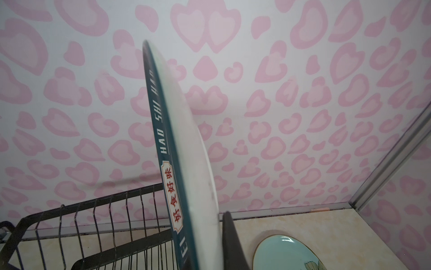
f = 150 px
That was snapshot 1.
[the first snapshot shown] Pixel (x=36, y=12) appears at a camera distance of 22.9 centimetres.
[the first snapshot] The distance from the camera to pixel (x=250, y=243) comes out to 44.9 centimetres.
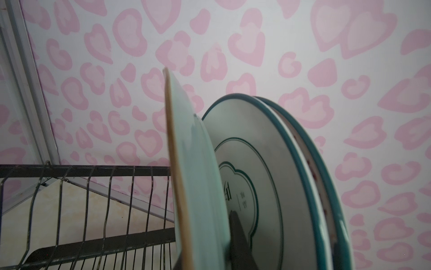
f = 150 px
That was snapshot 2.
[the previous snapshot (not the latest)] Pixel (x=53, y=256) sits 39.8 centimetres from the camera.
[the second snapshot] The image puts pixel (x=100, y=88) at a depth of 34.1 centimetres.
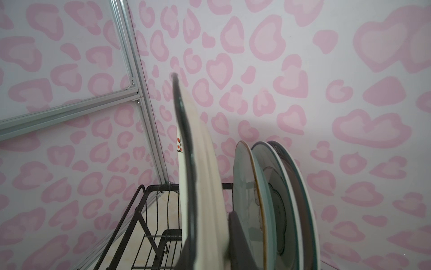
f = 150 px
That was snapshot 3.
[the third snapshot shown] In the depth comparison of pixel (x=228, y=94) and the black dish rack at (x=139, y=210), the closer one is the black dish rack at (x=139, y=210).
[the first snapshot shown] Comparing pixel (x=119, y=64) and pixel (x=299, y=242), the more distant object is pixel (x=299, y=242).
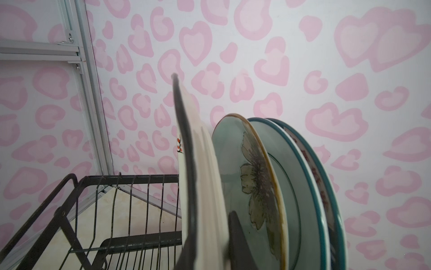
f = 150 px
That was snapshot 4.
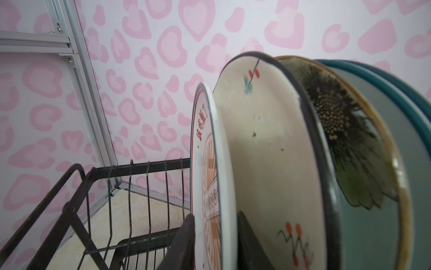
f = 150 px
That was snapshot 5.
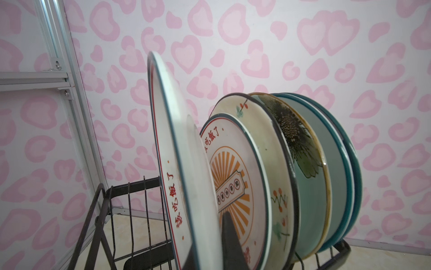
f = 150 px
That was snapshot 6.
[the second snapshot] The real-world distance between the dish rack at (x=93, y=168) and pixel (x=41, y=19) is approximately 33.5 centimetres.
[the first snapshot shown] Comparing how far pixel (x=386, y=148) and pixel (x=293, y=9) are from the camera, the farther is pixel (x=386, y=148).
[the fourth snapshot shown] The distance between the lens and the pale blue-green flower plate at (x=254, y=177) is 14.3 centimetres.
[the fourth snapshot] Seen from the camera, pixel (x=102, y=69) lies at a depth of 40.6 centimetres.
